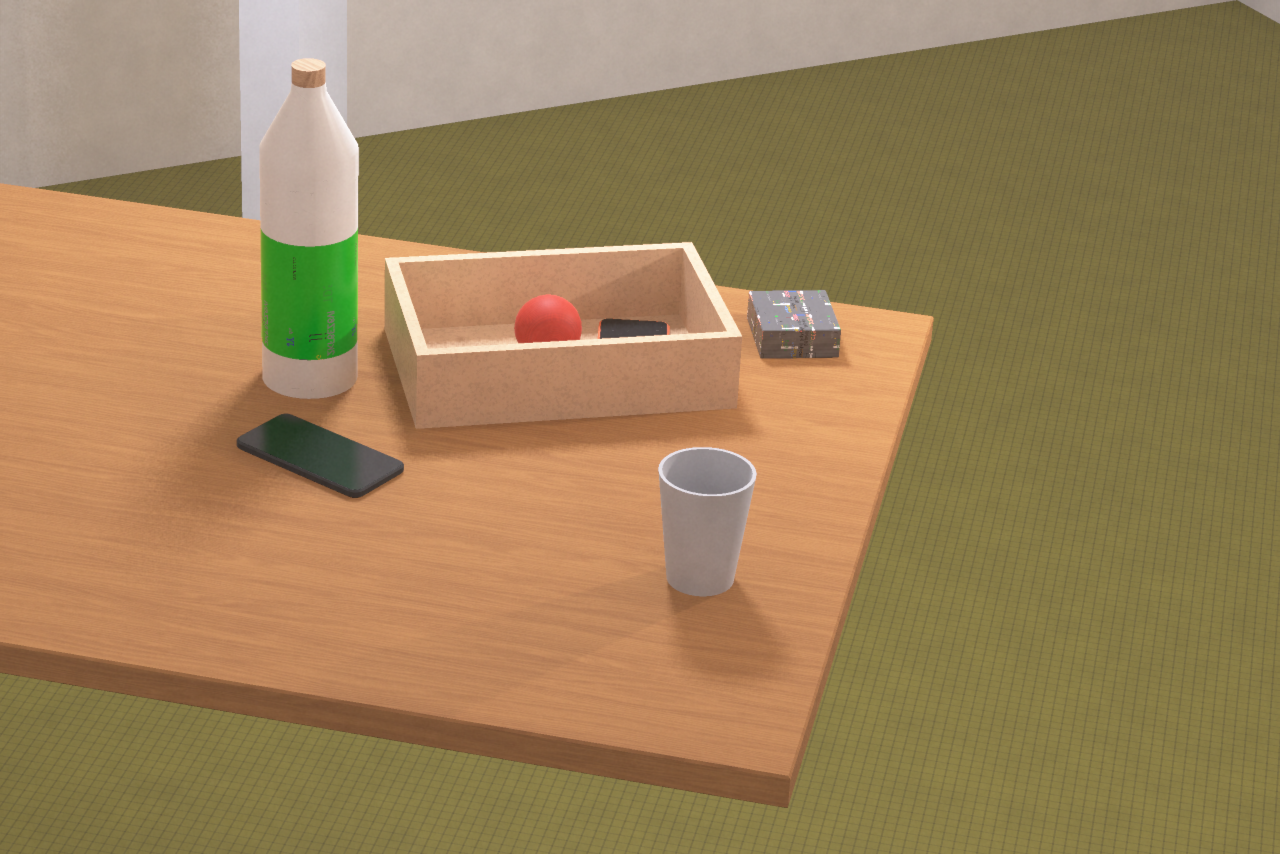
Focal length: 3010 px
Of the cup at <704, 517> and the box at <793, 324>, the one in front from the camera's view is the cup.
In this image, point <68, 89> is behind the phone at <320, 455> by roughly 8.0 ft.
The scene depth at the bottle at <309, 242> is 8.8 ft.
Straight-line distance, the bottle at <309, 242> to the cup at <704, 517>: 1.6 ft.
Between point <349, 98> and point <242, 659>, the one lying at greater depth is point <349, 98>.
The scene depth at point <710, 544> is 8.1 ft.
Relative to the camera, point <671, 276> sits at a depth of 9.6 ft.
Point <302, 330> appears at a camera distance of 8.9 ft.
